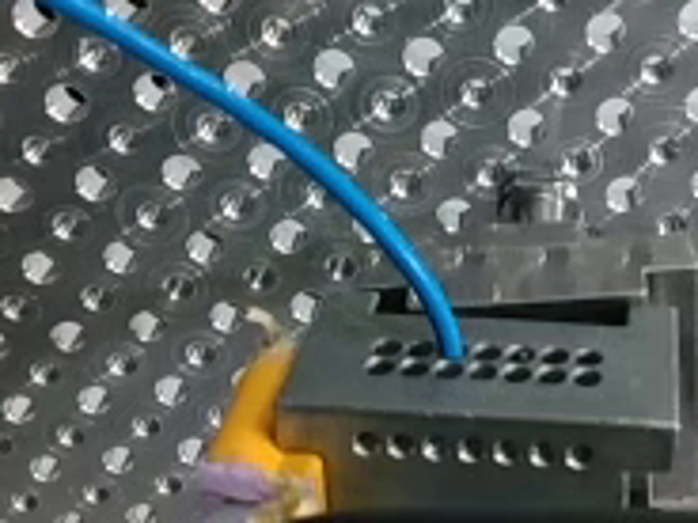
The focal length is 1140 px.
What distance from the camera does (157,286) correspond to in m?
0.281

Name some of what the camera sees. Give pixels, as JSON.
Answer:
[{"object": "grey holder block", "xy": [495, 392]}]

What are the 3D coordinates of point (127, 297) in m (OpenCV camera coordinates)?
(-0.052, 0.008, 0.284)

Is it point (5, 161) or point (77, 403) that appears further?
point (77, 403)

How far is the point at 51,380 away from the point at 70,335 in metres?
0.015

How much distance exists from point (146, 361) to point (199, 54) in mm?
83

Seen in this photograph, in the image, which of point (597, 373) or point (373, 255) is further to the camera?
point (373, 255)

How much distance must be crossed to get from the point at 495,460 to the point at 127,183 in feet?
0.517

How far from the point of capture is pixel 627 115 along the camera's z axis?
0.242 m

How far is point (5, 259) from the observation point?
283 mm

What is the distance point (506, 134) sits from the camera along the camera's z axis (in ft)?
0.816

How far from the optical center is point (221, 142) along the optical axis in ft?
0.852

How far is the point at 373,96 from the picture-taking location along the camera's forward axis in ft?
0.815

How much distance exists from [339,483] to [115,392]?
0.566ft

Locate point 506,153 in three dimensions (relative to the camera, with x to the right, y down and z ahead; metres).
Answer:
(0.035, -0.024, 0.251)

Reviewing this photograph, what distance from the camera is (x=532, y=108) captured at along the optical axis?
245 mm

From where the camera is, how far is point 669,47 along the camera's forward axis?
9.17 inches
